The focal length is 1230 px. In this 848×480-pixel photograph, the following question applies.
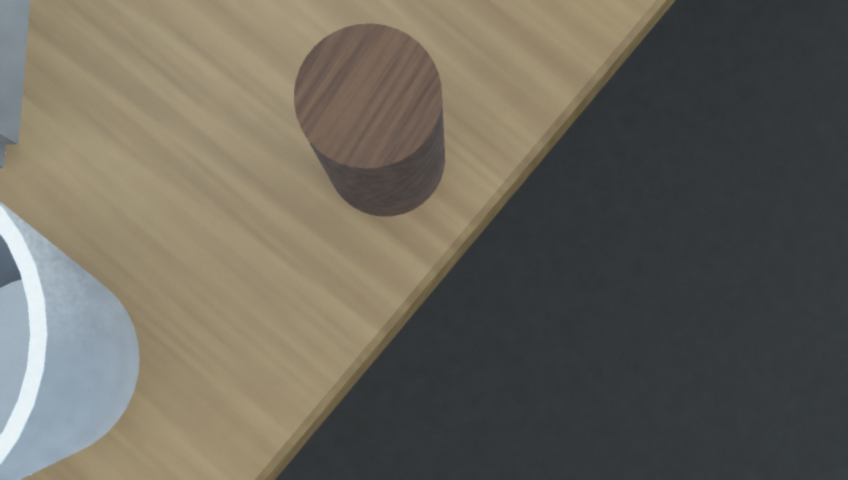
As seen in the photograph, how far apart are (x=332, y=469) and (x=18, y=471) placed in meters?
0.88

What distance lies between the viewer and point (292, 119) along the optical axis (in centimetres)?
33.5

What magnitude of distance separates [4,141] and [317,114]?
0.11 meters

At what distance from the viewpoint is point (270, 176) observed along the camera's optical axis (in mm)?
333

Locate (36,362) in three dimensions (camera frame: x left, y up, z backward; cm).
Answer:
(7.0, -2.2, -22.0)

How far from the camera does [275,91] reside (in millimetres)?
336

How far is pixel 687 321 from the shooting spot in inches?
44.12

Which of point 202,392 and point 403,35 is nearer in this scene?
point 403,35

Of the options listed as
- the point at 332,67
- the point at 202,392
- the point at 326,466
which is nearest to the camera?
the point at 332,67

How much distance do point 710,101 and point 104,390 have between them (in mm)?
944

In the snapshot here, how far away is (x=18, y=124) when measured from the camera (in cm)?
33.5

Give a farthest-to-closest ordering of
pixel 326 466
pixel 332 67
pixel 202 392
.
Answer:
pixel 326 466 > pixel 202 392 > pixel 332 67

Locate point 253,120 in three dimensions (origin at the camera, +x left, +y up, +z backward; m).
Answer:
(0.047, 0.033, -0.335)

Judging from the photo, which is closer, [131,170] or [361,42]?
[361,42]

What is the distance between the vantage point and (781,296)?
44.14 inches

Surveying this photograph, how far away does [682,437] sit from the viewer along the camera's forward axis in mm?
1107

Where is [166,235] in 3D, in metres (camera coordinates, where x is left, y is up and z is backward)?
(0.070, 0.001, -0.331)

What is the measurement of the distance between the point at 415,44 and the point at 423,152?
24 mm

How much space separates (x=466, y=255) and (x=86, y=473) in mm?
822

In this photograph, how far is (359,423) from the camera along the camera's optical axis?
3.662ft

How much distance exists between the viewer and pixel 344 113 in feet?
0.87

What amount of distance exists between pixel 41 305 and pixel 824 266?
1003mm
